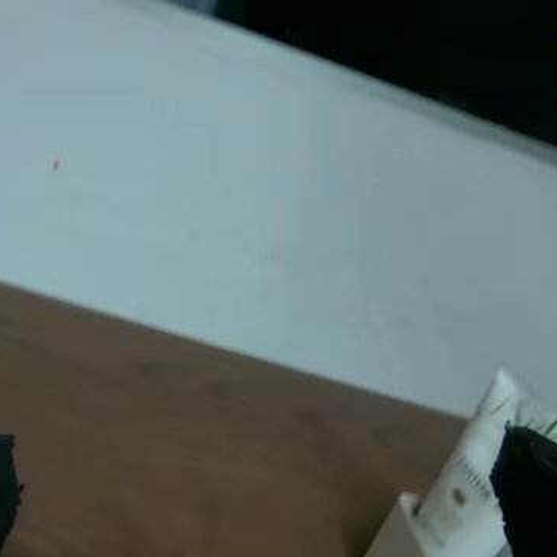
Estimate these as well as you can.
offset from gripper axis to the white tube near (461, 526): Right 5.4 in, then down 8.1 in.
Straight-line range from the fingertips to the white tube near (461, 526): 11.3 in.
